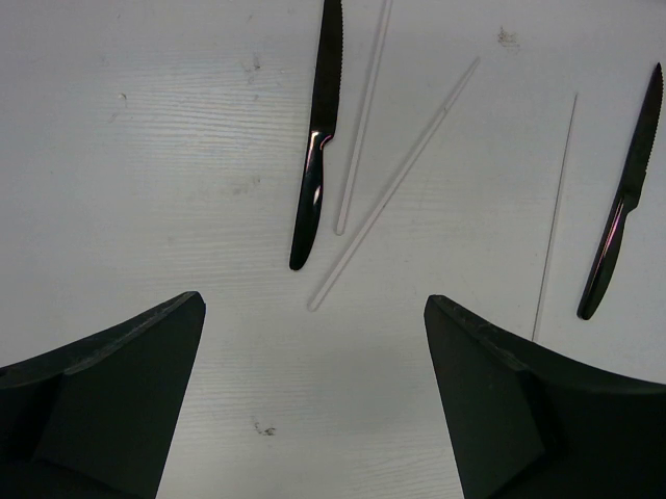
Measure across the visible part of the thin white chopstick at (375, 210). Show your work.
Real span ≈ 23.2 cm
Endpoints: (310, 309), (478, 57)
Span in pixels = √((478 - 310)² + (309 - 57)²) = 303 px
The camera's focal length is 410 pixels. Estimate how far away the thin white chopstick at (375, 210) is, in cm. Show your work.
Depth = focal length · real span / span in pixels = 410 · 23.2 / 303 = 31.4 cm
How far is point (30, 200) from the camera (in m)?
0.279
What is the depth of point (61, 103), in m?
0.276
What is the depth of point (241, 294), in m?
0.301
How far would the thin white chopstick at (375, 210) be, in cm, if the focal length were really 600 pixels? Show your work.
Depth = focal length · real span / span in pixels = 600 · 23.2 / 303 = 45.9 cm
